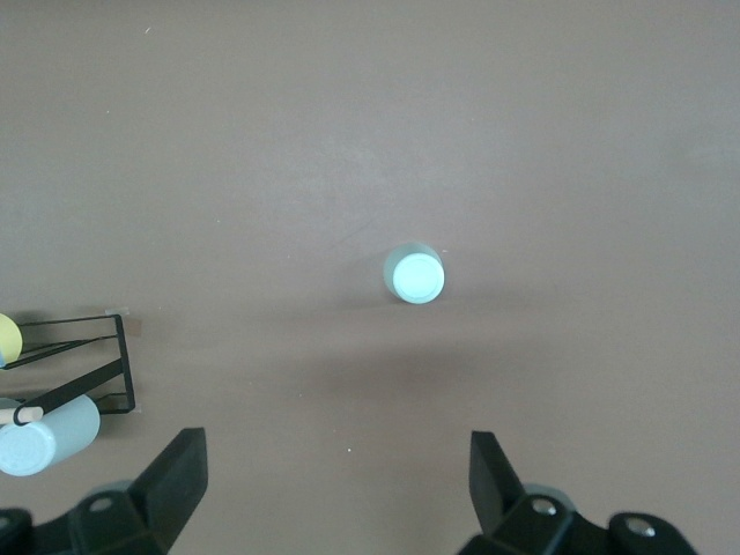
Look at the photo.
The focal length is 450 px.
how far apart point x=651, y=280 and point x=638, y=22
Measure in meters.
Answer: 0.314 m
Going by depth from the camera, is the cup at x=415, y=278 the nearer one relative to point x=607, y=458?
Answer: yes
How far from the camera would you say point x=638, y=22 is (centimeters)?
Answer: 53.1 cm
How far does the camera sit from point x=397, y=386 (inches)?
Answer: 23.1 in
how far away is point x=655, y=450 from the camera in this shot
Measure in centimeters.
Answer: 59.2 cm
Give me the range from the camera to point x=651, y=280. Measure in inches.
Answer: 22.3 in
